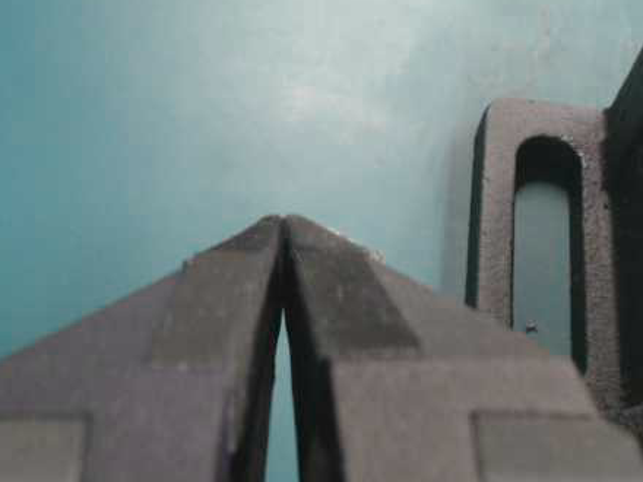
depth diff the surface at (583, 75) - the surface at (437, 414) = 20.3 centimeters.
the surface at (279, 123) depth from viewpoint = 25.9 centimeters.
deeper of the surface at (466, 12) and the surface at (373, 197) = The surface at (466, 12).
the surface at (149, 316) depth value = 9.8 centimeters.
